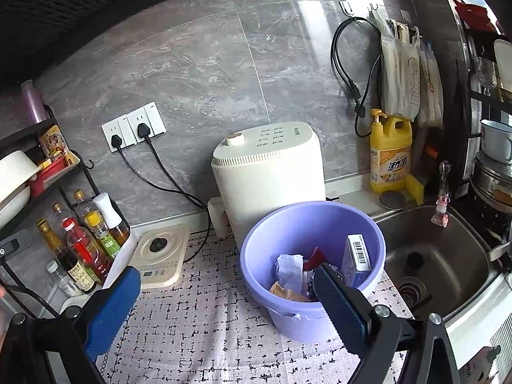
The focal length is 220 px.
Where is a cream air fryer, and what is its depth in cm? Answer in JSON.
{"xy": [266, 168], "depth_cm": 33.1}
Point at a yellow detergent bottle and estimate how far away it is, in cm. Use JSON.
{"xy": [389, 141], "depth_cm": 43.6}
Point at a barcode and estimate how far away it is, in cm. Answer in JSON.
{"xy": [358, 246], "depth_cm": 24.0}
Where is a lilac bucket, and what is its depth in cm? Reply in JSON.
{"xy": [298, 228], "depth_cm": 35.3}
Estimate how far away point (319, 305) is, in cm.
18.9
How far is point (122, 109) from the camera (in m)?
0.498
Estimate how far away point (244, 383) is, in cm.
25.9
